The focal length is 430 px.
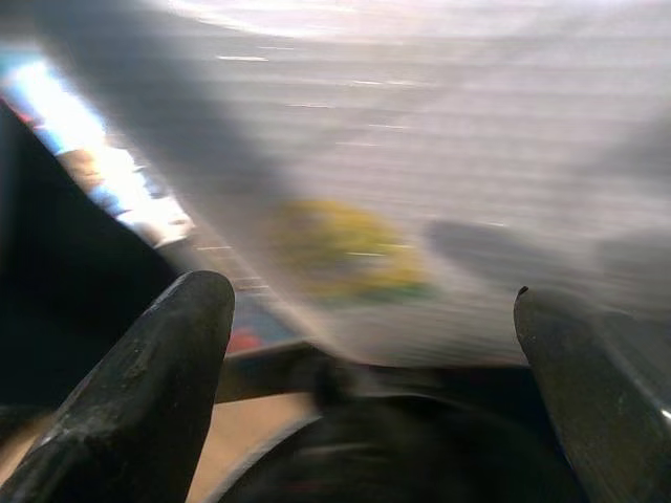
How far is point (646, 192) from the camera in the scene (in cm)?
14.2

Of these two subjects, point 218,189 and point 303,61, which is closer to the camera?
point 303,61

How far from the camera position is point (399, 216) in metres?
0.183

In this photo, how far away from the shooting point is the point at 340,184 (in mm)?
181

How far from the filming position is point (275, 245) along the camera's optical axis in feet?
0.736

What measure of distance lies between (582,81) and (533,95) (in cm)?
1.4

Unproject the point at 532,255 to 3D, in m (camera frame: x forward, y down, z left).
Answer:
(0.175, 0.000, -0.080)

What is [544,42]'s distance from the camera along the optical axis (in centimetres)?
12.1

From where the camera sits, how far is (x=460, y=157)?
154 millimetres

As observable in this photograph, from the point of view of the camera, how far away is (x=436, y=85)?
5.47 inches

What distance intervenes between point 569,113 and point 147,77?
0.160m

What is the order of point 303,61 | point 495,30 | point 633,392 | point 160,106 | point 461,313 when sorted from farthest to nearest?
point 461,313 → point 160,106 → point 303,61 → point 495,30 → point 633,392

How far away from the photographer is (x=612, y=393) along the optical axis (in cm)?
6.5

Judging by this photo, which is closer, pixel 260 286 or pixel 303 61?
pixel 303 61

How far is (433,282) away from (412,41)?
0.112 meters

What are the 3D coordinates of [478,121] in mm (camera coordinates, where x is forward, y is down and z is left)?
(143, -45, -47)

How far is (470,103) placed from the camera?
0.457ft

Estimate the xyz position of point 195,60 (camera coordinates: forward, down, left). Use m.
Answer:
(0.160, -0.075, 0.056)

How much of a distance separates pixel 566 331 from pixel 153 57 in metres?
0.172

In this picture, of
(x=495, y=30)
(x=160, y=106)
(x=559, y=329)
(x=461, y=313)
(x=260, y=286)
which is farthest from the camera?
(x=260, y=286)

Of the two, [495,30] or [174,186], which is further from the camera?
[174,186]

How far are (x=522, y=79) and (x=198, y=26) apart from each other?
0.114 meters

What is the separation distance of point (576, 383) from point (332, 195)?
0.426ft
